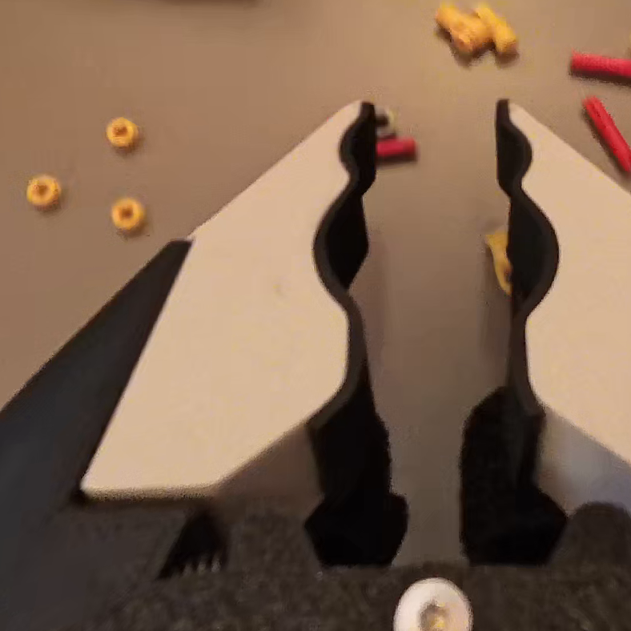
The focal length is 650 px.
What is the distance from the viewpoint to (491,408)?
0.162 metres

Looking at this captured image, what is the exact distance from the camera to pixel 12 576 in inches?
2.70

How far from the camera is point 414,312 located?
16.9 cm

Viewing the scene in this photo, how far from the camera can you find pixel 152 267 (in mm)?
97

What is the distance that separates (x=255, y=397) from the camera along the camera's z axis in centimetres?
7.8

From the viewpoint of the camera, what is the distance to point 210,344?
0.085 meters

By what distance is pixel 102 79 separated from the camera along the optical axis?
195mm

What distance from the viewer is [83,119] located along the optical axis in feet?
0.639

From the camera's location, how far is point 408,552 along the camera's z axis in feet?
0.537
